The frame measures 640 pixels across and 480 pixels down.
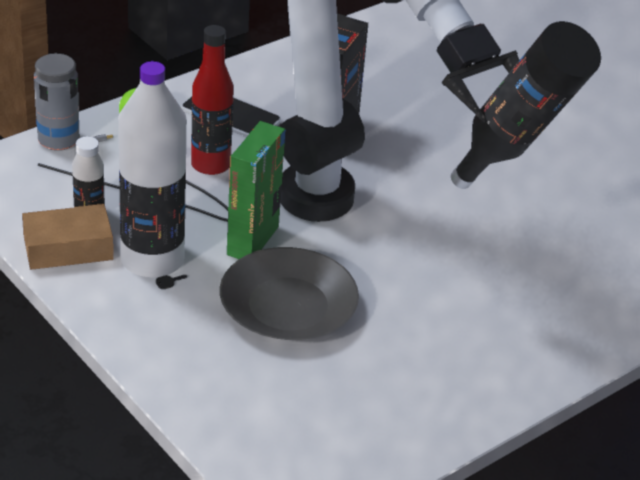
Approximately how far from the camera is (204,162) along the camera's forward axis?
7.656 ft

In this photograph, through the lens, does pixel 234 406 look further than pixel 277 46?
No

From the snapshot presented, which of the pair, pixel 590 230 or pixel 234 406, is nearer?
pixel 234 406

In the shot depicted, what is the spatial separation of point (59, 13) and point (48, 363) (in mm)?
1321

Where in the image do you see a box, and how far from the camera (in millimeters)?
(67, 236), 2151 millimeters

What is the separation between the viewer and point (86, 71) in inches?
157.35

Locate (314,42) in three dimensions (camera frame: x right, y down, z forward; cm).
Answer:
(-0.7, -26.6, 213.5)

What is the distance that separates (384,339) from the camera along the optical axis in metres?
2.10

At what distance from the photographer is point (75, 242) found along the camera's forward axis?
2.15m

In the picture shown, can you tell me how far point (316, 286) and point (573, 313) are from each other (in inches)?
13.86

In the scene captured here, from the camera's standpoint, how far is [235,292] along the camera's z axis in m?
2.13

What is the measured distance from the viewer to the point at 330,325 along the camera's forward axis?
2.09 metres

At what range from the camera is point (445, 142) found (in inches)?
96.43

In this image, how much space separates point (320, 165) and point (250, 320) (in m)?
0.26

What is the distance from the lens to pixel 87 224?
85.56 inches

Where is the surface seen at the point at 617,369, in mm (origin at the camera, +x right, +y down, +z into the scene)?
(390, 170, 2085)

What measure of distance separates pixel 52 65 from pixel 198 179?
0.877 ft

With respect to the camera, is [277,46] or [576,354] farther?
[277,46]
